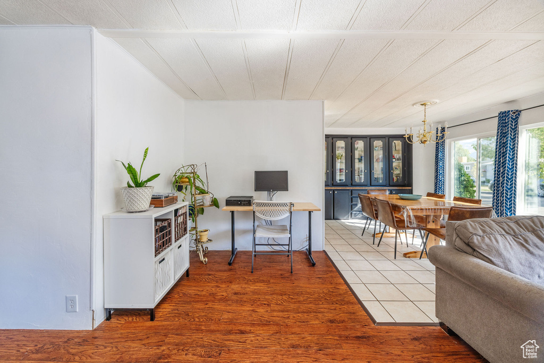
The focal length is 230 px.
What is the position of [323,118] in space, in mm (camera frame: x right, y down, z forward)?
(809, -997, 3596)

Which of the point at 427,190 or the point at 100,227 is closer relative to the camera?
the point at 100,227

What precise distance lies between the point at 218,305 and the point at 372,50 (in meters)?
2.80

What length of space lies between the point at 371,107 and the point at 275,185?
2.26m

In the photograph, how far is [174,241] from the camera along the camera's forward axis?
242 centimetres

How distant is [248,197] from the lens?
335cm

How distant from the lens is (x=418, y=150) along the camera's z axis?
19.7 ft

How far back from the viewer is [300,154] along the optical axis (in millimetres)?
3654

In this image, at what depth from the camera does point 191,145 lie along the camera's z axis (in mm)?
3619

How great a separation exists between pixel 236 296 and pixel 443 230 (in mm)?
2854

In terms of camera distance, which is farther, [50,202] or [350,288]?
[350,288]

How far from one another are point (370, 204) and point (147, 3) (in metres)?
3.98

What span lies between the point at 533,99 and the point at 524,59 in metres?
1.74

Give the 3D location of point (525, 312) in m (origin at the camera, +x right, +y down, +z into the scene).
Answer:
(1.26, 0.65, 1.13)

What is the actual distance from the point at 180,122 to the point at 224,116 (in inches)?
26.5

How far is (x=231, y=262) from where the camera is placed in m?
3.12

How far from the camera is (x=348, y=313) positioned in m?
2.01

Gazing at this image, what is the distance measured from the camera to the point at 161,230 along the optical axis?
2.16 m

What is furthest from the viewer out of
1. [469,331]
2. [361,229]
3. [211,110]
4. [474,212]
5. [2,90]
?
[361,229]

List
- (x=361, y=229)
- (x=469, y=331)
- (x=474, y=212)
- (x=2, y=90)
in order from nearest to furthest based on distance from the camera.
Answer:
1. (x=469, y=331)
2. (x=2, y=90)
3. (x=474, y=212)
4. (x=361, y=229)

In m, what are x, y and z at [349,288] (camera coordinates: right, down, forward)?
(0.83, 1.15, 2.45)

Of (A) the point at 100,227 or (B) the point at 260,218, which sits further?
(B) the point at 260,218

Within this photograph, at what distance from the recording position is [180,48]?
83.1 inches
